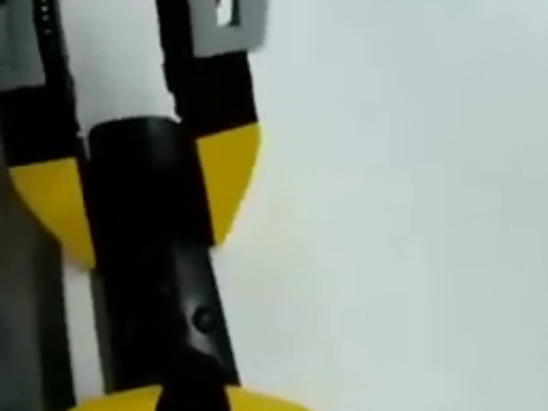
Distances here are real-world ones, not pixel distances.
pixel <331, 275> → pixel <436, 75> length	14.1 cm
depth to pixel <331, 275>	17.1 cm
pixel <116, 409> depth	8.9 cm
